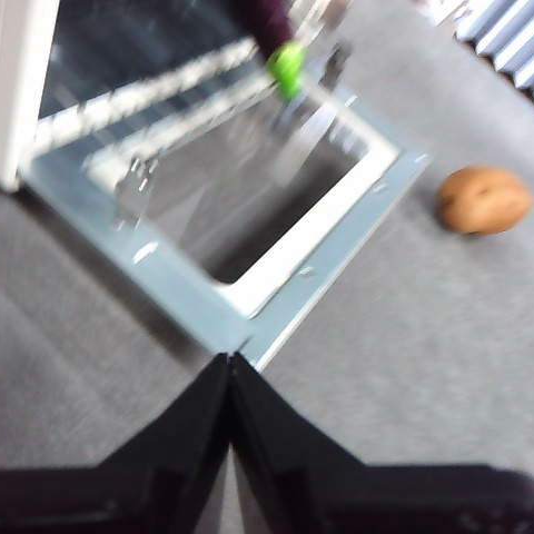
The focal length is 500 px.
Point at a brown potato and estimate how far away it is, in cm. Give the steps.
Pixel: (481, 199)
Edge pixels: (438, 199), (533, 199)
Apparent size = 533 - 438 = 95 px
Real size ≈ 8.4 cm
Depth = focal length * real size / apparent size = 500 * 8.4 / 95 = 44.2 cm
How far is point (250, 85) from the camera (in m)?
0.398
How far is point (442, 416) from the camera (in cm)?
35.1
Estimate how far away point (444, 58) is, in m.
0.683
